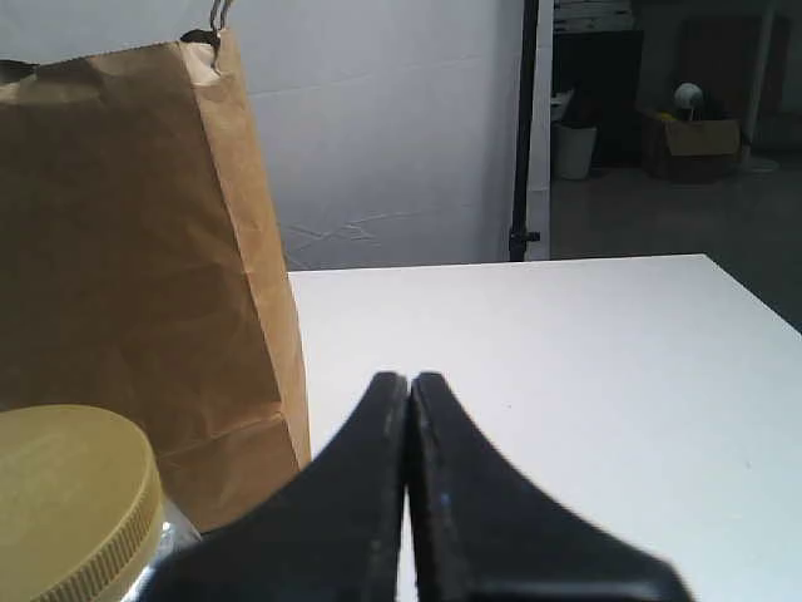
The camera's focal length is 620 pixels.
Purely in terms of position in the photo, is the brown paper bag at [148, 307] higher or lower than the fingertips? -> higher
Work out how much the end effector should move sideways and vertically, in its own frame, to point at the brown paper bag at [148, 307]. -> 4.7 in left; 1.8 in down
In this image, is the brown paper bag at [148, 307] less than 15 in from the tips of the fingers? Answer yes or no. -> yes
